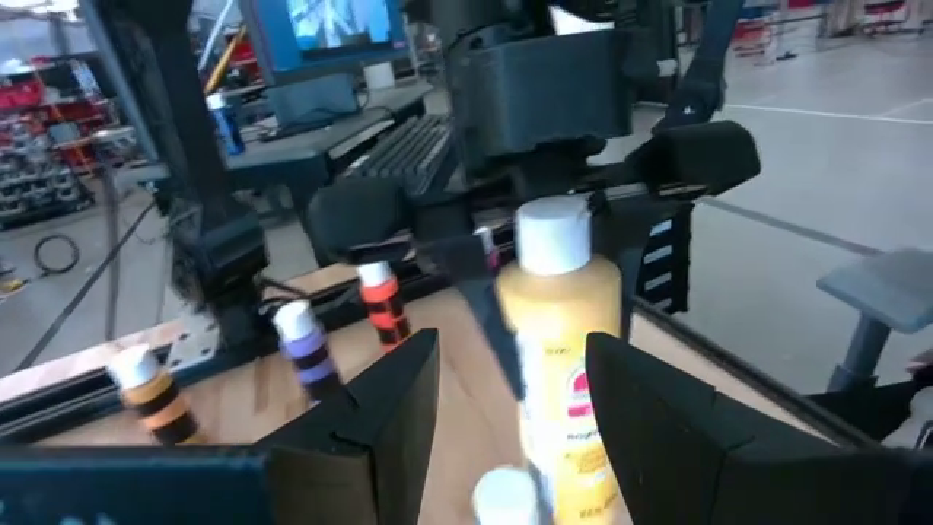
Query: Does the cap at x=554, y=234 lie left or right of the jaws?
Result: Right
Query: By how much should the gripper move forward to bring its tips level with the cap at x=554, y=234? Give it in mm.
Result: Approximately 69mm
